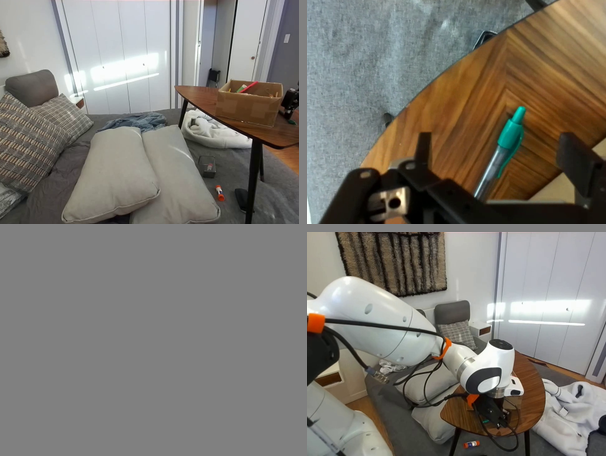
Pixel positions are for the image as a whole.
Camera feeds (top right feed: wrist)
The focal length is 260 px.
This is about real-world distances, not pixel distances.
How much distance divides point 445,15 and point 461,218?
54.8cm

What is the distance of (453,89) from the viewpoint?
0.164 m

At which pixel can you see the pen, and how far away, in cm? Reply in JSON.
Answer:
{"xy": [502, 150], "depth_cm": 18.1}

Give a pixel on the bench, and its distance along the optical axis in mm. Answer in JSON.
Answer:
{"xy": [559, 102], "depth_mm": 175}

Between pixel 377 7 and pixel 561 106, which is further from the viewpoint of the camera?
pixel 377 7

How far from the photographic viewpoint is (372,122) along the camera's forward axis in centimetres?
67.6

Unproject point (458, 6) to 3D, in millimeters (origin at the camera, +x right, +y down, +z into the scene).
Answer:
(4, -230, 566)

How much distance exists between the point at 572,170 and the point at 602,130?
0.061m

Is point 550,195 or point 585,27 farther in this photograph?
point 550,195

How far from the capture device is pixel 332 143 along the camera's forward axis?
2.262ft

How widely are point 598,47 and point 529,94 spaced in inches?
1.95

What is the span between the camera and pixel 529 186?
0.200m

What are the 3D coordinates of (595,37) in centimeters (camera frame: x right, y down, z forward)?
(8.4, -4.5, 16.1)

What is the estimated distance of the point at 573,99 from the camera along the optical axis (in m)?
0.176

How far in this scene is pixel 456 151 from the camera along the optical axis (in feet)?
0.595

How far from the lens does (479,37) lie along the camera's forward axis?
22.87 inches

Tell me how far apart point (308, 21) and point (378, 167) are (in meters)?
0.528

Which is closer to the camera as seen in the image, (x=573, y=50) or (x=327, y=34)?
(x=573, y=50)

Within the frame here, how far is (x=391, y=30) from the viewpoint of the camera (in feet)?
1.902
